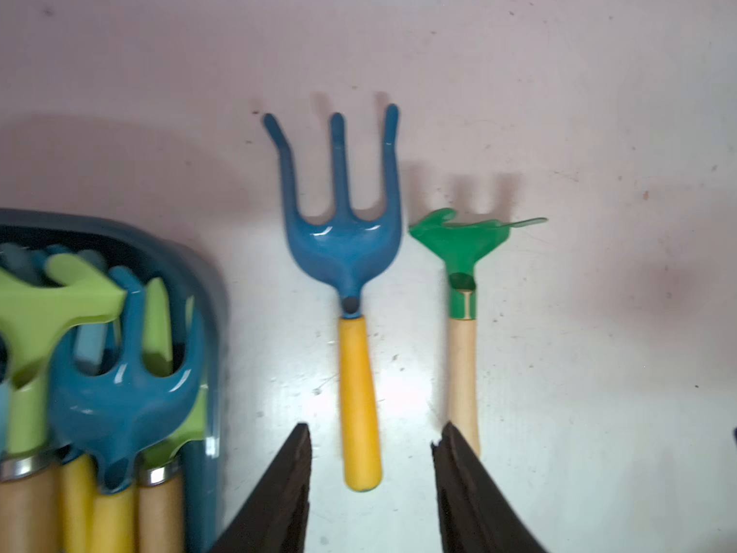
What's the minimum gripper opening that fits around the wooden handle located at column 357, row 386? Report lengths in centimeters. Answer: Approximately 2.2 cm
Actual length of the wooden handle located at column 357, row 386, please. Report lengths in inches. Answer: Approximately 4.0 in
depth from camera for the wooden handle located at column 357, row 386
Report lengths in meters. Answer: Approximately 0.198 m
